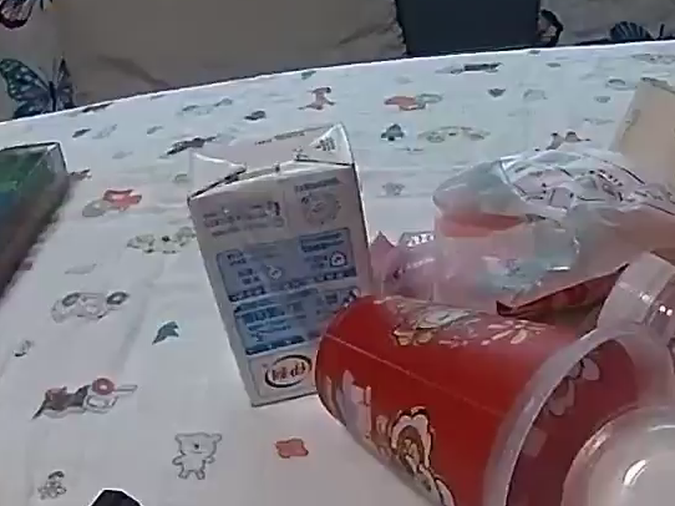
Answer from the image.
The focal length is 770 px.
The milk carton: how wide? Answer in cm. A rough figure will do.
6 centimeters
Which is closest to the camera between the milk carton and the red cup?
the red cup
need distance the red cup seen at (480, 409) to the milk carton seen at (279, 217)
Answer in cm. A rough figure will do.
11 centimeters
